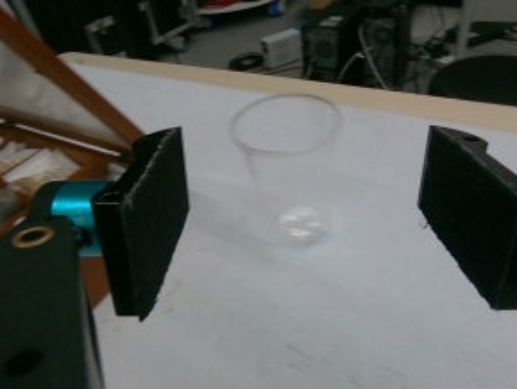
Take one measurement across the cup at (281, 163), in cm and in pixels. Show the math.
True span ≈ 9.5 cm
Endpoints: (275, 228), (289, 93)
Apparent span = sqrt((289 - 275)^2 + (228 - 93)^2) = 136 px
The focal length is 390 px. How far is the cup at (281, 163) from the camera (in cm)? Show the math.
Depth = focal length * true span / apparent span = 390 * 9.5 / 136 = 27.2 cm
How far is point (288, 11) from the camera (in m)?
2.837
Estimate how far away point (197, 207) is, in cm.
33.4
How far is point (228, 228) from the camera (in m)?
0.309
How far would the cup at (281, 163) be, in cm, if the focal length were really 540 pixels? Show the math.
Depth = focal length * true span / apparent span = 540 * 9.5 / 136 = 37.7 cm
